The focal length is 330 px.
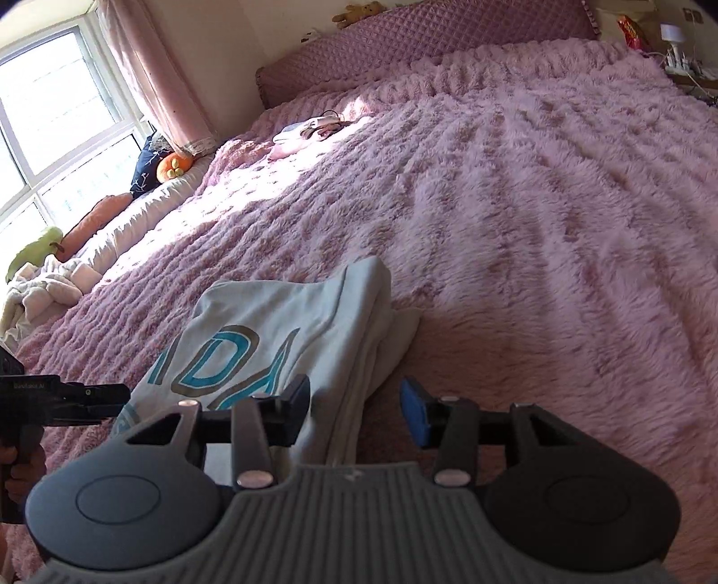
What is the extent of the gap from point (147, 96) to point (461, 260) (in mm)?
1785

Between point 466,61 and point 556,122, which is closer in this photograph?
point 556,122

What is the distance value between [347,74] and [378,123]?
918 mm

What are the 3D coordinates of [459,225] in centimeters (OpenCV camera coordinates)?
(10.6, -7.8, 32.1)

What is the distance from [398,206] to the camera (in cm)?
42.3

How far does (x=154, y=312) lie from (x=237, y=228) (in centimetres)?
23.9

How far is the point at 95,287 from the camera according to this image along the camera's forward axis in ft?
2.94

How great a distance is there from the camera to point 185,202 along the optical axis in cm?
128.4

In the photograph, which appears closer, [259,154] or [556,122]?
[556,122]

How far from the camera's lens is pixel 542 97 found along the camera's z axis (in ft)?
2.15

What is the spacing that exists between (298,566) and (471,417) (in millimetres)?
60

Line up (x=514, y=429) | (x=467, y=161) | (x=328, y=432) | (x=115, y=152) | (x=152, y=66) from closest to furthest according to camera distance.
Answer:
(x=514, y=429)
(x=328, y=432)
(x=467, y=161)
(x=152, y=66)
(x=115, y=152)

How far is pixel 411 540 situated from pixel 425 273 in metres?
0.26

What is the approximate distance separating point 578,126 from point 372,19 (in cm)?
162.8

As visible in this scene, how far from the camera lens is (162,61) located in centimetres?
114.8

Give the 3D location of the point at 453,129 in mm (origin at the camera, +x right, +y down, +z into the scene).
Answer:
(210, -368, 626)

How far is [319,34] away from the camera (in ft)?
5.47

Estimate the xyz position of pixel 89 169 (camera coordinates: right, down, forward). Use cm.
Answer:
(-171.8, -86.4, 153.6)

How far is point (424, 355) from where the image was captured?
0.22 metres

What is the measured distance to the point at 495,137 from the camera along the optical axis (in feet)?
1.67

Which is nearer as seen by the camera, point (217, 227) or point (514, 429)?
point (514, 429)

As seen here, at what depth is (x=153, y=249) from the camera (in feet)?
2.88

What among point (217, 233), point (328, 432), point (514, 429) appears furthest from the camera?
point (217, 233)
